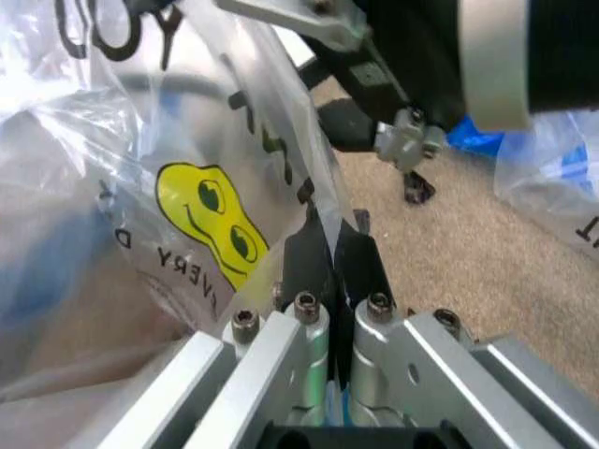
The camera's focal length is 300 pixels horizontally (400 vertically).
1. Guess how far the point at 459,298 is from the lens. [millimeters] Format: JSON
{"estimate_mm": 384}
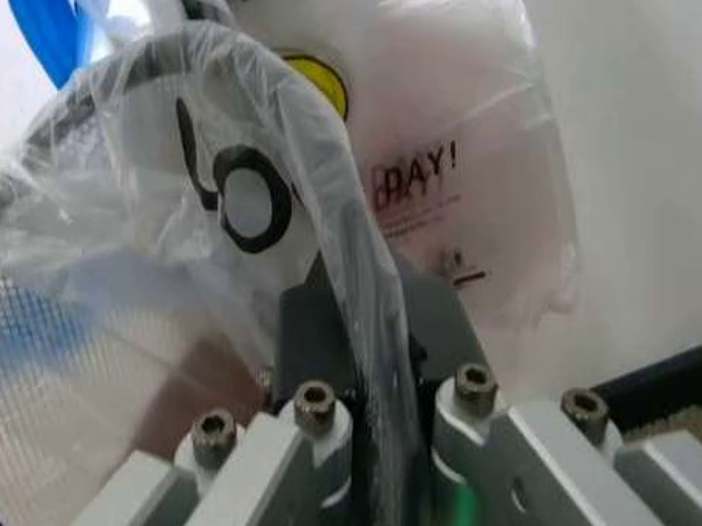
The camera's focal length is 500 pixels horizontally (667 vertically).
2. Guess how far the point at 10,313 is from the lens. [millimeters] Format: JSON
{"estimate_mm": 189}
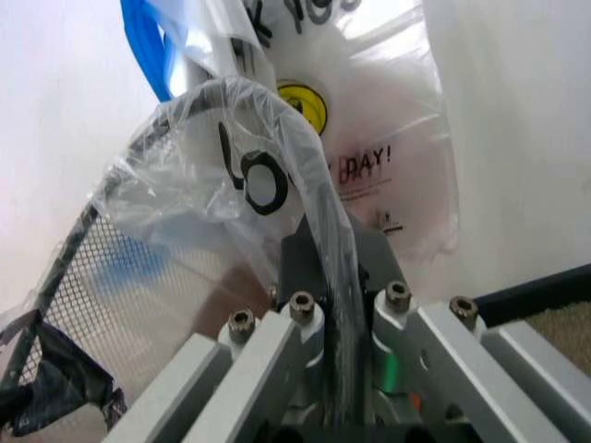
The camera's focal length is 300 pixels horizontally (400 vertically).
3. Guess how far the point at 577,169 is from the lens. [millimeters] Format: JSON
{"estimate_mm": 366}
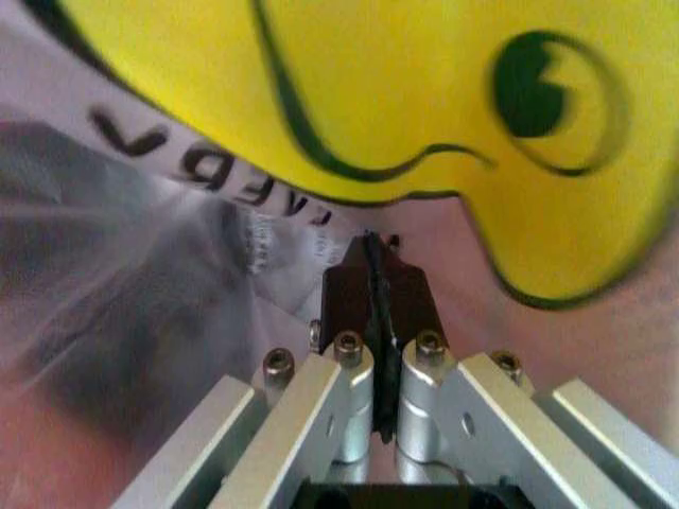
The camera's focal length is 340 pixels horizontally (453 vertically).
4. Guess how far the point at 421,345 is from the lens. [millimeters] Format: JSON
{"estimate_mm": 91}
